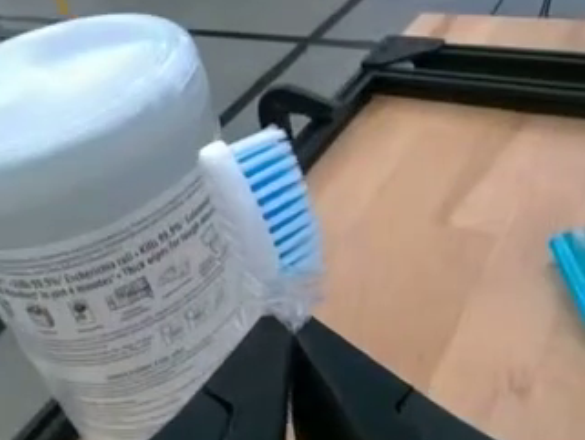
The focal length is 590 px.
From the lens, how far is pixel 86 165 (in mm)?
161

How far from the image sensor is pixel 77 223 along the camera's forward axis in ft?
0.547

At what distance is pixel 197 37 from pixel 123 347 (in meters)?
3.015

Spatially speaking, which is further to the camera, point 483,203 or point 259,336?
point 483,203

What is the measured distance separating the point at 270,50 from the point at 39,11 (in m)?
1.827

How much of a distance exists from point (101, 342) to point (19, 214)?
5.7 centimetres

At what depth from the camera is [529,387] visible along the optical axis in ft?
1.039

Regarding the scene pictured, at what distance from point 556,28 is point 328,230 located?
35.1cm

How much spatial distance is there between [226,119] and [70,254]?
2.188 meters

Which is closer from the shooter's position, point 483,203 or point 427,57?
point 483,203

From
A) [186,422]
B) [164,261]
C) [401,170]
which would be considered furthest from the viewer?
[401,170]

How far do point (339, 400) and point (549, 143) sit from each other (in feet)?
1.481

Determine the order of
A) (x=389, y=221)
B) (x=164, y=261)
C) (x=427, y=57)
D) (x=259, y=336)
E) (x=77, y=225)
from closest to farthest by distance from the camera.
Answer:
(x=259, y=336) → (x=77, y=225) → (x=164, y=261) → (x=389, y=221) → (x=427, y=57)

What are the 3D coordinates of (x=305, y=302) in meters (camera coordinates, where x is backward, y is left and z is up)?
(-0.107, -0.002, -0.015)

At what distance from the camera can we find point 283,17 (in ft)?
9.948

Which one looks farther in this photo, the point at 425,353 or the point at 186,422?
the point at 425,353

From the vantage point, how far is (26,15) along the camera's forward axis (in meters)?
3.600

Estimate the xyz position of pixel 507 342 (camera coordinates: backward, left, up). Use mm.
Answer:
(-339, -118, -68)

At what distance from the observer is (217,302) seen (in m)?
0.217

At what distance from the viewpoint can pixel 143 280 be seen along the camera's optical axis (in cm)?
18.7

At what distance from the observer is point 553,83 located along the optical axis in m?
0.511

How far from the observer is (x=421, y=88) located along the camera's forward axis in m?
0.549

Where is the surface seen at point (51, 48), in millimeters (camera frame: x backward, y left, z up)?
(-205, 87, 62)
